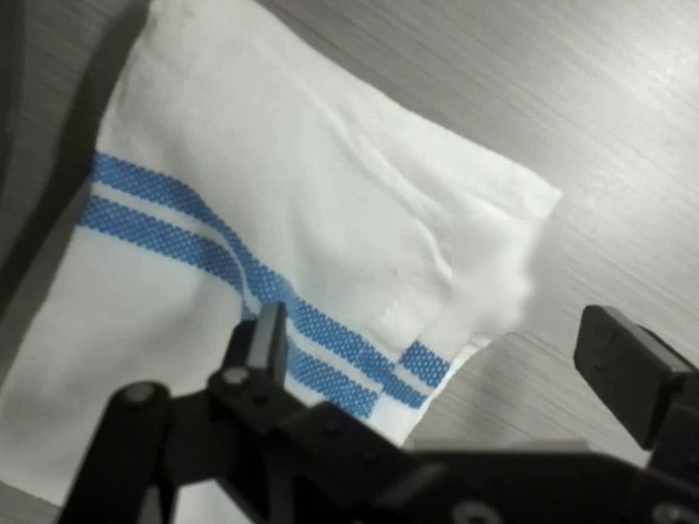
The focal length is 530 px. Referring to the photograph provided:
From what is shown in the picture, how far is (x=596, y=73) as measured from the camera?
19.9 centimetres

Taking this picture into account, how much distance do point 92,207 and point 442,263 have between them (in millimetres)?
123

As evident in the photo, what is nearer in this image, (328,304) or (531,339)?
(328,304)

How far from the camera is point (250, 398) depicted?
106 millimetres

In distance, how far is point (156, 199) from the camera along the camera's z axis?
172 mm

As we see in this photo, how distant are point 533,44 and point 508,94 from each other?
0.019 meters

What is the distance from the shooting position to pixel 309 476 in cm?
9.1

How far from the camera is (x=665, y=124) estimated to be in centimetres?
20.5

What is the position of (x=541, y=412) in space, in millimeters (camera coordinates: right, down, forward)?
(77, 61, 218)

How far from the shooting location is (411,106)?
0.192 m

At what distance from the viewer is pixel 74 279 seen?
170 millimetres

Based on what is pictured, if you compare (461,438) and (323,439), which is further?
(461,438)

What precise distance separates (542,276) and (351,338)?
0.078 metres

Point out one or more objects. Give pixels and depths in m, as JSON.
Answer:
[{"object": "grey counter", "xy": [678, 167], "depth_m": 0.209}]

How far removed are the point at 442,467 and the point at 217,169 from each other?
0.399 feet

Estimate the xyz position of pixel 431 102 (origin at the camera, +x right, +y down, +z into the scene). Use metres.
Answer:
(0.029, -0.057, 0.193)

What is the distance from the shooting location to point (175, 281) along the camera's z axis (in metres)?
0.177

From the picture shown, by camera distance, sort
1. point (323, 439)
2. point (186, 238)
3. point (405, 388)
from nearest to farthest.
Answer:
point (323, 439) → point (186, 238) → point (405, 388)
